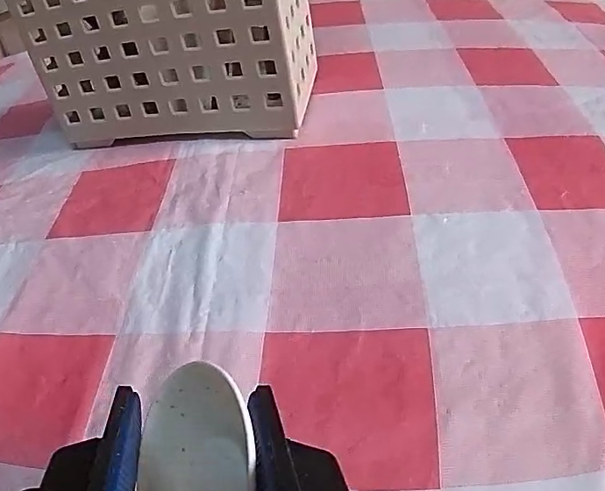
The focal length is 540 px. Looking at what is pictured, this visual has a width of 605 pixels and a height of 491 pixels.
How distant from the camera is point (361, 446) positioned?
150mm

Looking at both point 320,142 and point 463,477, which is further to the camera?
point 320,142

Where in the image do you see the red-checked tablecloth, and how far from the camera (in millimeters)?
(454, 265), 199 millimeters

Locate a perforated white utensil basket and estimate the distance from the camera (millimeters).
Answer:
(165, 28), 238 millimeters

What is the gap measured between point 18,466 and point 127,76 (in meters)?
0.197

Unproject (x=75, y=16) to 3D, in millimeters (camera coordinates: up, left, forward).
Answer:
(117, 108, 237)

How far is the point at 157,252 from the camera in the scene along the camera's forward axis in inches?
8.72

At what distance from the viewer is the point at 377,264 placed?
0.204 m

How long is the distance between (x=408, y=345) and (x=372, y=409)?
27 millimetres

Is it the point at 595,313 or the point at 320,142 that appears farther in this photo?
the point at 320,142

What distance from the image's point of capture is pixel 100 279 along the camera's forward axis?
0.701 feet

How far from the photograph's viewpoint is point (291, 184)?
0.809 ft

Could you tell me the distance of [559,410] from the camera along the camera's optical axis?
0.493 ft

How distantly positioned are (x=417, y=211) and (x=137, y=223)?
0.408 feet

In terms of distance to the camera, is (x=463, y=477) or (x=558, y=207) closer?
(x=463, y=477)

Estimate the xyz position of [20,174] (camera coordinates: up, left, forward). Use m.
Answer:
(0.045, 0.167, 0.291)

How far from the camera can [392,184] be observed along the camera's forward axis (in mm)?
238

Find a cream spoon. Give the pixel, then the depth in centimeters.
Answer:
(195,475), 9.2 centimeters

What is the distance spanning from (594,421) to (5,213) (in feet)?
0.943

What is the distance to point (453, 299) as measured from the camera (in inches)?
7.37
